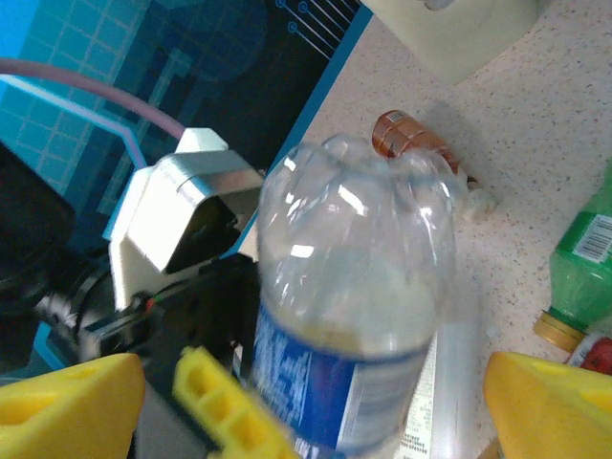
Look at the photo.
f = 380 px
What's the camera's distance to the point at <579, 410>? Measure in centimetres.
Roughly 6.2cm.
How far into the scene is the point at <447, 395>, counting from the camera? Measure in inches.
Roughly 13.6in.
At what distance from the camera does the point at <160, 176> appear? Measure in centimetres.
Roughly 12.4cm.
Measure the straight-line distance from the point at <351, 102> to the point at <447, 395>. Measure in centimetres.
Roughly 44.1cm.
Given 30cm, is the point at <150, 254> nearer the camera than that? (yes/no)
Yes.
